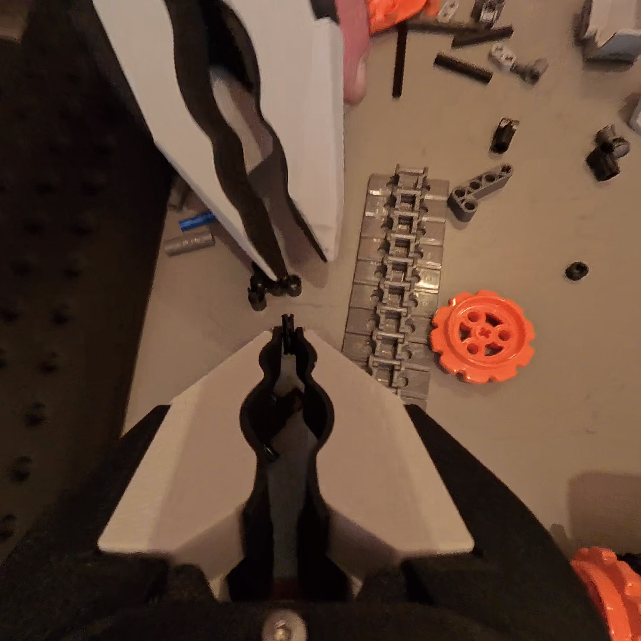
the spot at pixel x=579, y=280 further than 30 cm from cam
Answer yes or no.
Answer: no
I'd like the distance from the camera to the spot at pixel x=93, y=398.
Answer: 15.0 cm from the camera.
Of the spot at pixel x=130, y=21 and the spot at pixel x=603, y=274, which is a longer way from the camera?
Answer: The more distant is the spot at pixel x=603, y=274.
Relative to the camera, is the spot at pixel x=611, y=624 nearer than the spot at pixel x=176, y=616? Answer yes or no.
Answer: no
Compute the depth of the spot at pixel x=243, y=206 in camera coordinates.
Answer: That's 14.0 cm.
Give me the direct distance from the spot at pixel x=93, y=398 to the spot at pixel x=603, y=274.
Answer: 22.7 cm or so.
